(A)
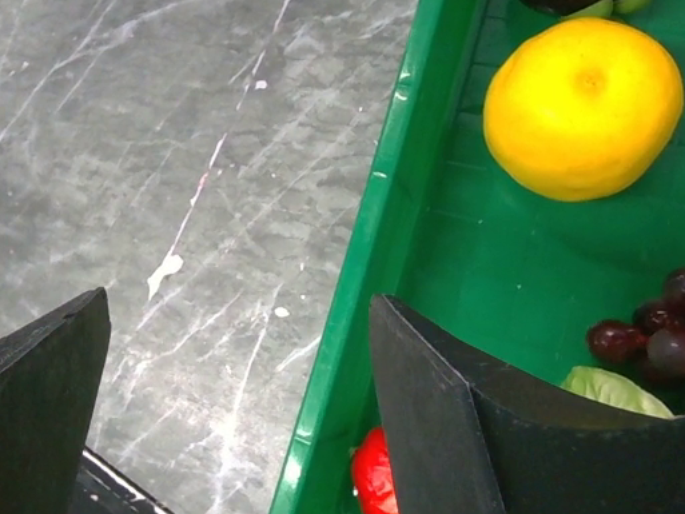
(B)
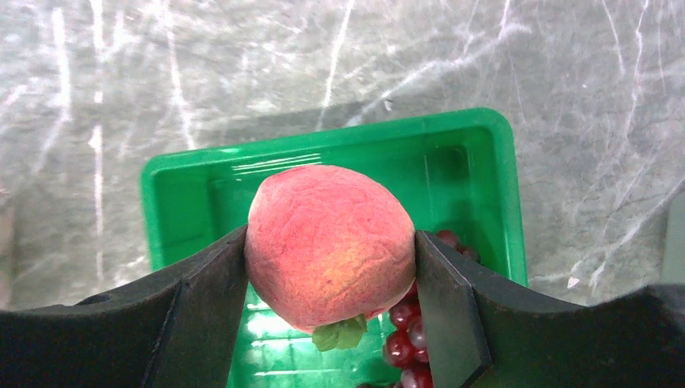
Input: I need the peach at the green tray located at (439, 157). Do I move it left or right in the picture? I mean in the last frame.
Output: right
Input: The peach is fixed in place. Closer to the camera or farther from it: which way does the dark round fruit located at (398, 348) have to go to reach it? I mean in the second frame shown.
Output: closer
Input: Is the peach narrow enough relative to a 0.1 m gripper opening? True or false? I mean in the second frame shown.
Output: true
